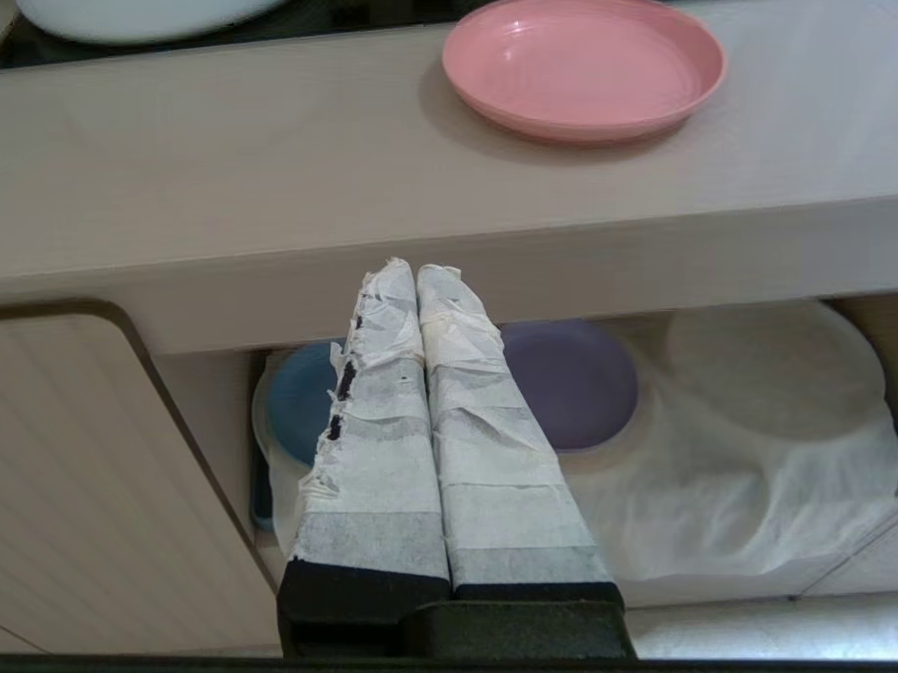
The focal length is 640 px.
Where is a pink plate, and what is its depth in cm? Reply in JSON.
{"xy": [581, 64], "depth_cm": 50.5}
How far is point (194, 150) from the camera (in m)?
0.477
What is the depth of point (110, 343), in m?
0.449
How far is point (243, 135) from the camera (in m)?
0.482
